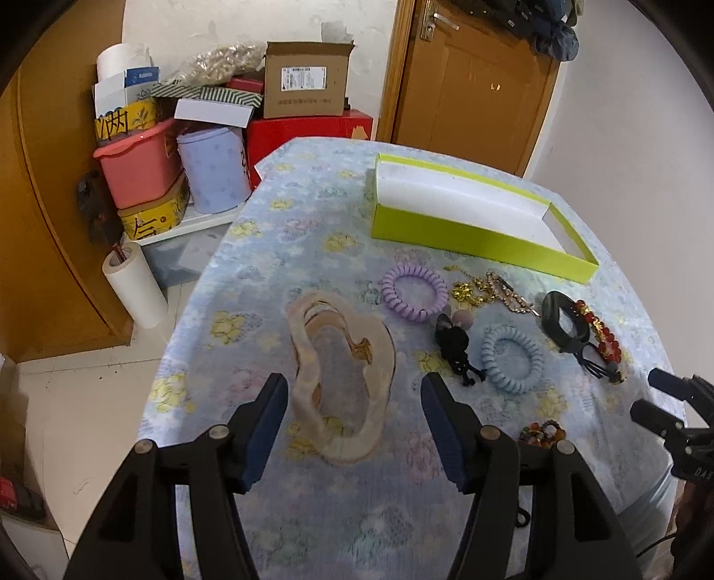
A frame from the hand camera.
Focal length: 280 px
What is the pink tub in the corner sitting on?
A yellow container

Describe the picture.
Black robot grippers reach over a table with a floral cloth, where hair ties, bracelets and a shallow green-edged box are laid out, with stacked boxes and tubs and a wooden door behind.

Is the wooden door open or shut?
The door looks shut.

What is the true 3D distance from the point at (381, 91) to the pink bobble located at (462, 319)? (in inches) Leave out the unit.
39.5

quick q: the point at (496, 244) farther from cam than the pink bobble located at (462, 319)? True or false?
true

